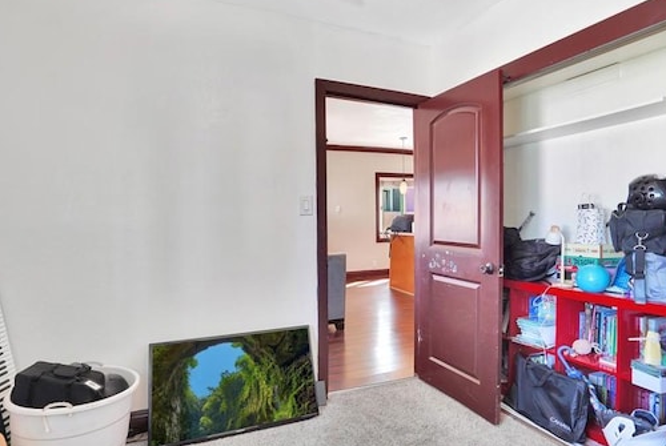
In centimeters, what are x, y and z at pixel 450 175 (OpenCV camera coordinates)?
(76, -31, 260)

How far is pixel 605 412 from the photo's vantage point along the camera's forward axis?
2.02 m

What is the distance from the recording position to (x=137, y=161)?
2254 mm

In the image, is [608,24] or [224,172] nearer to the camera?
[608,24]

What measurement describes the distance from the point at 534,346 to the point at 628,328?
0.57m

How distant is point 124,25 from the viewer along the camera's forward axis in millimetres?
2230

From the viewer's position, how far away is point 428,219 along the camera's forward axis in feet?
9.28

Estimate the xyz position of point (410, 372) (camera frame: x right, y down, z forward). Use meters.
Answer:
(0.59, 1.13, 3.09)

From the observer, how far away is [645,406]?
6.57 ft

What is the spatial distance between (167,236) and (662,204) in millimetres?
2507

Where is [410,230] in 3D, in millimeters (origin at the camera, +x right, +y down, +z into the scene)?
(1266, 129, 6588)

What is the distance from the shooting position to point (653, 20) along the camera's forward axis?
165 centimetres

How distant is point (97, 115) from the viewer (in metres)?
2.18

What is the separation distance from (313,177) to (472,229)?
1033mm

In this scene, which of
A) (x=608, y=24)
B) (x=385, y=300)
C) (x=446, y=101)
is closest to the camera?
(x=608, y=24)

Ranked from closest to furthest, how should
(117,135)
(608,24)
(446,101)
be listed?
1. (608,24)
2. (117,135)
3. (446,101)

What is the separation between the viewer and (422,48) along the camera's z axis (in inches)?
118

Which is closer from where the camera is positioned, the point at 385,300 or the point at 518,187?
the point at 518,187

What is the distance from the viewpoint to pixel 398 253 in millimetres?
6637

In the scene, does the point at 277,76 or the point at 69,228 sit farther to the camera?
the point at 277,76

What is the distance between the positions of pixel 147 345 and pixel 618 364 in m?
2.44

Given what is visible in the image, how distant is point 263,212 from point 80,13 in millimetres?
1398

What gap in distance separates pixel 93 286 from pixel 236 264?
74 centimetres
